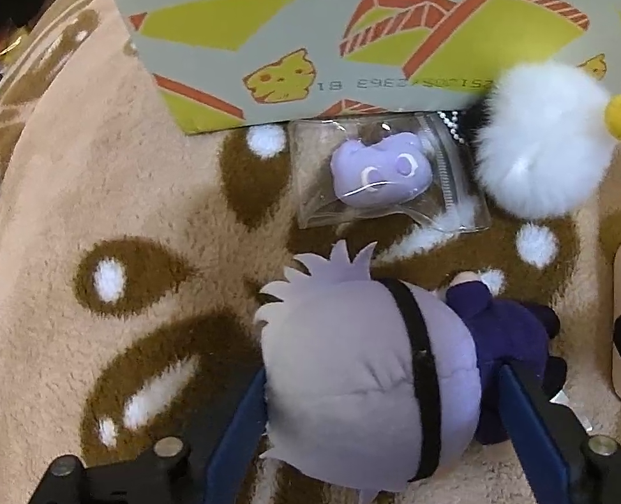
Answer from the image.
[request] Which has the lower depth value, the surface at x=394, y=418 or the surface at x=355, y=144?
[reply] the surface at x=394, y=418
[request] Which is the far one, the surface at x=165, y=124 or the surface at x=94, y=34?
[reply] the surface at x=94, y=34
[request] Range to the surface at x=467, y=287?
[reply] roughly 5.1 in
